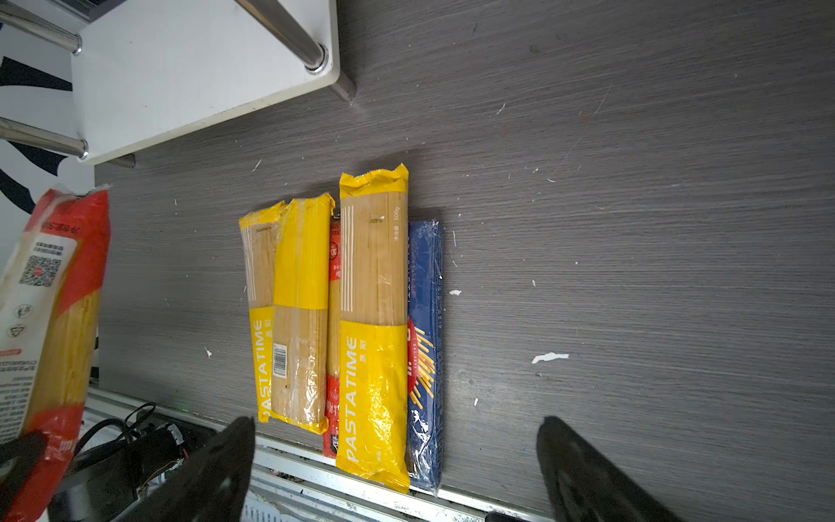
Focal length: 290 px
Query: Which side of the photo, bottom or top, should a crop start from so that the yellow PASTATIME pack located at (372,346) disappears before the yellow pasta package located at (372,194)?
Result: bottom
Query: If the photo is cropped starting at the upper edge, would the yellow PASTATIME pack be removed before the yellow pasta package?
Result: no
